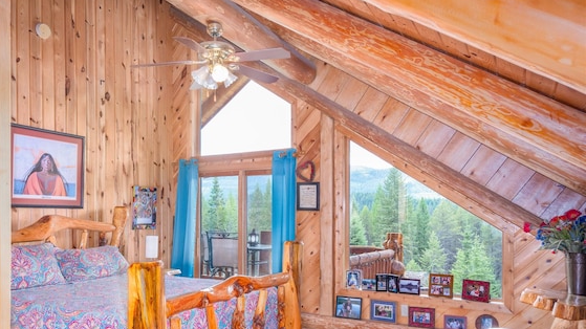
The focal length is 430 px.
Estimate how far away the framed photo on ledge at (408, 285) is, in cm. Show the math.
Edges: (398, 286), (420, 286)
Physical size ≈ 22.4 cm
Apparent size = 420 - 398 = 22 px
Depth = focal length * physical size / apparent size = 430 * 22.4 / 22 = 437.8 cm
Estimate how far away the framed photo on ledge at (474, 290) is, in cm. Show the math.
Edges: (461, 290), (490, 290)
Physical size ≈ 25.9 cm
Apparent size = 490 - 461 = 29 px
Depth = focal length * physical size / apparent size = 430 * 25.9 / 29 = 384.0 cm
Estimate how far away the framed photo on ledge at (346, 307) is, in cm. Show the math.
Edges: (335, 307), (361, 307)
Physical size ≈ 28.1 cm
Apparent size = 361 - 335 = 26 px
Depth = focal length * physical size / apparent size = 430 * 28.1 / 26 = 464.7 cm
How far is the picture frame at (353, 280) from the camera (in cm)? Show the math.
Edges: (354, 269), (354, 288)
Physical size ≈ 20.8 cm
Apparent size = 288 - 269 = 19 px
Depth = focal length * physical size / apparent size = 430 * 20.8 / 19 = 470.7 cm
